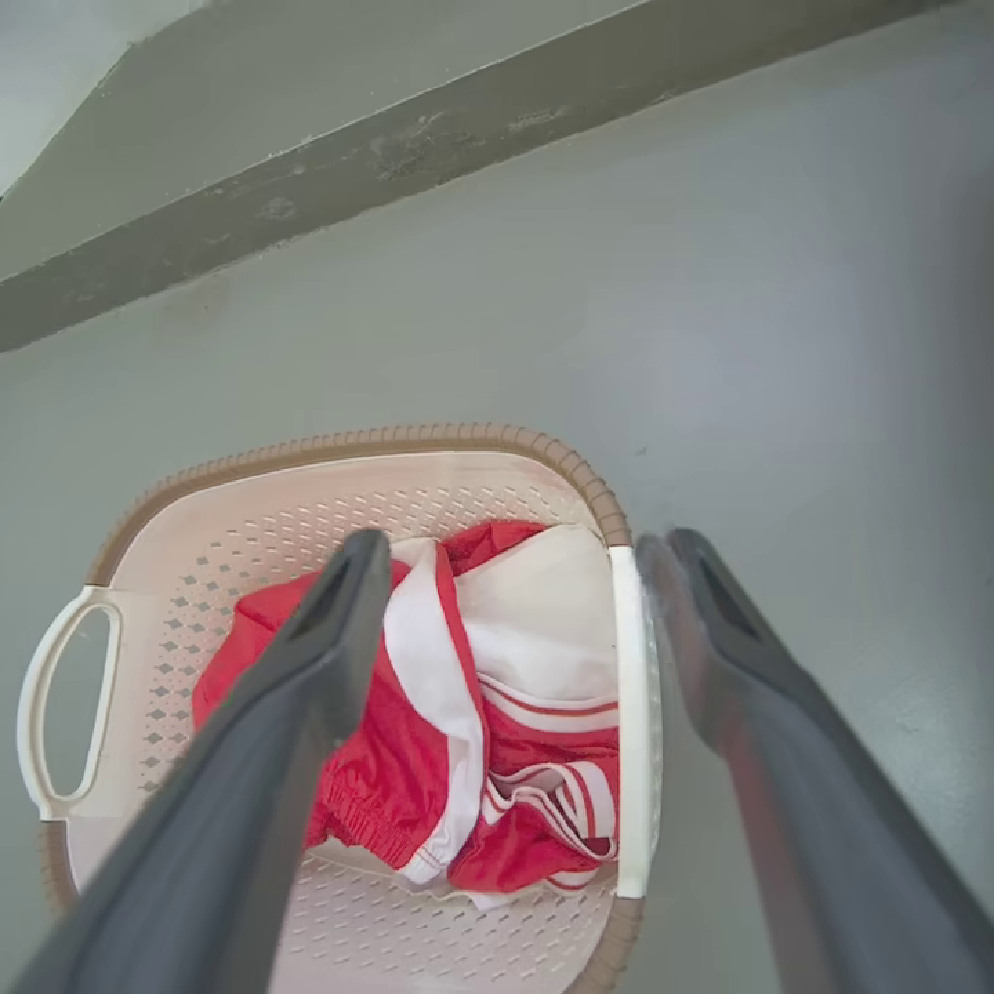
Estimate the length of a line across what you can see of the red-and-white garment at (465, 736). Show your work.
True span ≈ 17.9 cm
Endpoints: (460, 890), (474, 527)
Span in pixels = sqrt((474 - 460)^2 + (890 - 527)^2) = 363 px
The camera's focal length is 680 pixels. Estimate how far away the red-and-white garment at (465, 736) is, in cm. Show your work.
Distance = focal length * true span / span in pixels = 680 * 17.9 / 363 = 33.5 cm
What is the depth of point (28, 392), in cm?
67.5
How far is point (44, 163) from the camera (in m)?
0.661
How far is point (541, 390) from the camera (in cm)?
43.0
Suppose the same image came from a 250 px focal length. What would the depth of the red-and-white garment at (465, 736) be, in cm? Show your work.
Distance = focal length * true span / span in pixels = 250 * 17.9 / 363 = 12.3 cm
